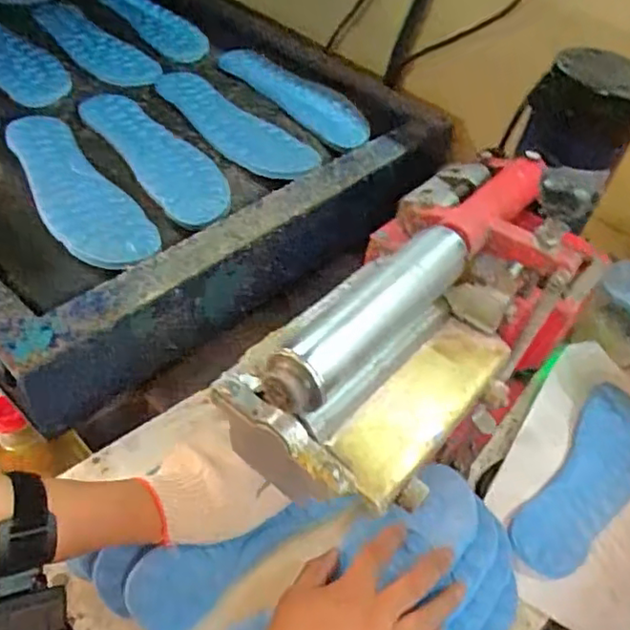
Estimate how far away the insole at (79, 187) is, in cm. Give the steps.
Edges: (10, 122), (136, 263)
Real span ≈ 19.1 cm
Apparent span = √((136 - 10)² + (263 - 122)²) = 189 px
Focal length ≈ 620 px
Depth = focal length · real span / apparent span = 620 · 19.1 / 189 = 62.7 cm
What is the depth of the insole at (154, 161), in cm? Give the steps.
Edges: (101, 94), (214, 222)
Real span ≈ 18.8 cm
Apparent span = √((214 - 101)² + (222 - 94)²) = 171 px
Depth = focal length · real span / apparent span = 620 · 18.8 / 171 = 68.2 cm
